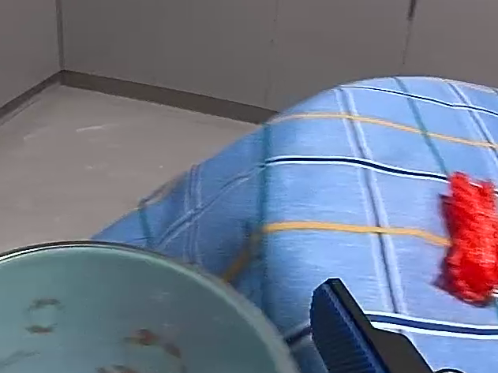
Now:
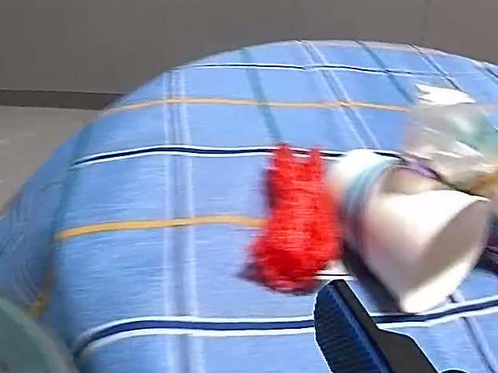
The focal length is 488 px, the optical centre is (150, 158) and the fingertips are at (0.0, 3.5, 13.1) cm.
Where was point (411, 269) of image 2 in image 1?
out of view
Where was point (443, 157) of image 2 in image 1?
out of view
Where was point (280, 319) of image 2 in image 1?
[470, 326]
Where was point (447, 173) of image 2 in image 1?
out of view
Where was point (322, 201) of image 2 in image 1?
out of view
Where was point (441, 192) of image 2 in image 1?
out of view
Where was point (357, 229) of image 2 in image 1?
out of view
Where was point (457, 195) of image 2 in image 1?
out of view
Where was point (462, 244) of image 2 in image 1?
out of view
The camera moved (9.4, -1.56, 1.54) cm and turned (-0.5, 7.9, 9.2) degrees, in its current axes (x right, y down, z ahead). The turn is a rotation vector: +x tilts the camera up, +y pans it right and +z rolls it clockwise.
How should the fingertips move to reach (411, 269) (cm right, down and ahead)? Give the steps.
Same point in image 1: out of view, so can't triangulate
Estimated depth ≈ 21.1 cm
Right of the camera ≈ 12.8 cm
Down from the camera ≈ 5.5 cm
Offset = (right, down, depth) − fingertips = (12.8, 5.5, 21.1) − (0.0, 3.5, 13.1) = (12.8, 2.0, 8.0) cm
Between the fingers? no
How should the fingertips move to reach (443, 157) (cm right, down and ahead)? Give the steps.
Same point in image 1: out of view, so can't triangulate
Estimated depth ≈ 21.3 cm
Right of the camera ≈ 14.6 cm
Down from the camera ≈ -0.1 cm
Offset = (right, down, depth) − fingertips = (14.6, -0.1, 21.3) − (0.0, 3.5, 13.1) = (14.6, -3.6, 8.2) cm
Between the fingers? no
